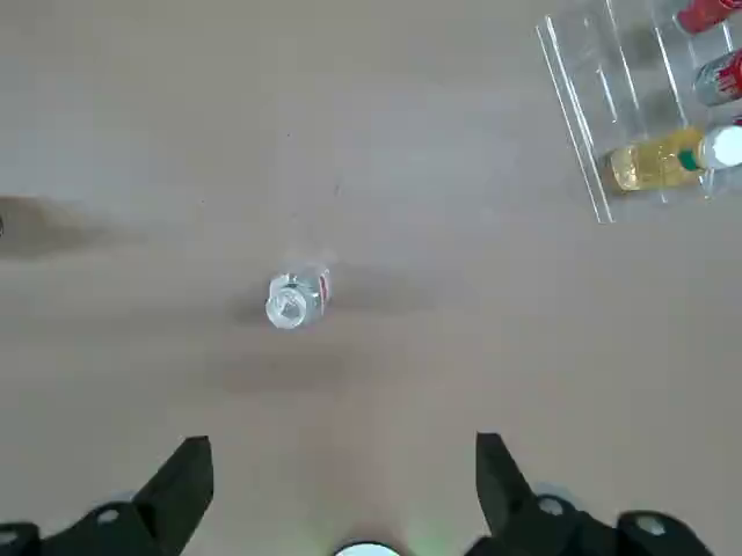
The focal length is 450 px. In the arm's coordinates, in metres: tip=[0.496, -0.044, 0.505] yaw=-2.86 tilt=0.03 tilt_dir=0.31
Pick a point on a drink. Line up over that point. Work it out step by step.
Drink: at (297, 298)
Where the gripper would land: (376, 277)
Error right in the image ~ -0.079 m
Error up in the image ~ 0.000 m
Image right, in the arm's axes = (cos(yaw), sin(yaw)) = (cos(-2.86), sin(-2.86)) = (-0.961, -0.278)
Image up, in the arm's axes = (-sin(yaw), cos(yaw)) = (0.278, -0.961)
Move = error right * image right + error up * image up = -0.079 * (-0.961, -0.278) + 0.000 * (0.278, -0.961) = (0.076, 0.022) m
Target = tip + move = (0.496, -0.044) + (0.076, 0.022) = (0.572, -0.022) m
Distance to move = sqrt(0.076**2 + 0.022**2) = 0.079 m
Lined up to begin with (within 0.02 m)? 0.079 >= 0.02, so no
